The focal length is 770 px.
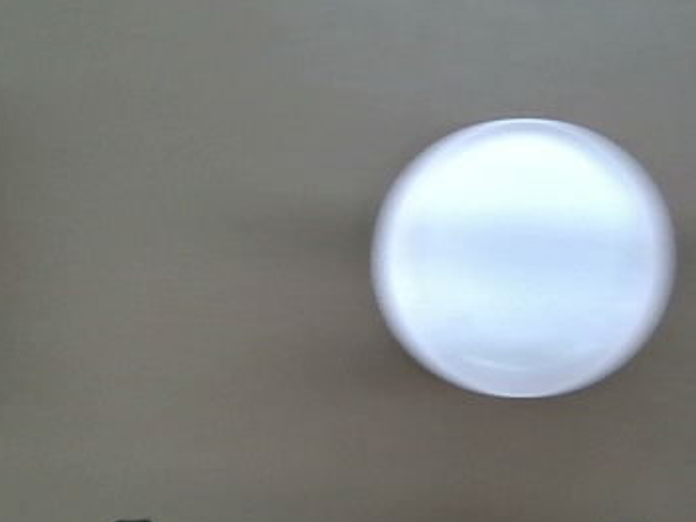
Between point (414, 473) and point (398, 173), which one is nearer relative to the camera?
point (398, 173)

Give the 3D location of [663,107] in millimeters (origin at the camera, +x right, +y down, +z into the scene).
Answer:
(202, -99, 471)

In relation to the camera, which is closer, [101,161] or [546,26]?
[546,26]

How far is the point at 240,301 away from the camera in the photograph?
54.7 centimetres

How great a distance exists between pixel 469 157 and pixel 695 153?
0.479 ft

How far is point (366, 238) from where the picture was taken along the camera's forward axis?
523 millimetres

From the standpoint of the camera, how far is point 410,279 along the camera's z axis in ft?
1.669

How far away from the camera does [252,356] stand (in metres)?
0.553

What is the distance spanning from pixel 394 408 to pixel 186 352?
0.153m

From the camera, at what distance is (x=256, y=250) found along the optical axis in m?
0.538

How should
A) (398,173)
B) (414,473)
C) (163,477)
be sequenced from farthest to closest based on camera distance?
(163,477)
(414,473)
(398,173)

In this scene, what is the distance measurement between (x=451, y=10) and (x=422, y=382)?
25.0 cm

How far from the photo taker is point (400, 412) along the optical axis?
1.770ft

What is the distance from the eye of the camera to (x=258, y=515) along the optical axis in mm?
573

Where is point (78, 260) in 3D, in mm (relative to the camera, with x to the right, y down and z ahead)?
(-188, -1, 564)

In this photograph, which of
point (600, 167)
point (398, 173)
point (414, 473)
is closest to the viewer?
point (600, 167)

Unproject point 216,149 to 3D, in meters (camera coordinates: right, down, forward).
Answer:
(-0.087, -0.076, 0.531)

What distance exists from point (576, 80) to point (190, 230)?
279mm

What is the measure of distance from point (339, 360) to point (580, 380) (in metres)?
0.167

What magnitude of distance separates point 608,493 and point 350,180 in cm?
28.3

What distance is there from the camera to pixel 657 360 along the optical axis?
0.499 m

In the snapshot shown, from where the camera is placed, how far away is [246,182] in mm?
532

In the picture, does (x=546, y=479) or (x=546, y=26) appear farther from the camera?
(x=546, y=479)
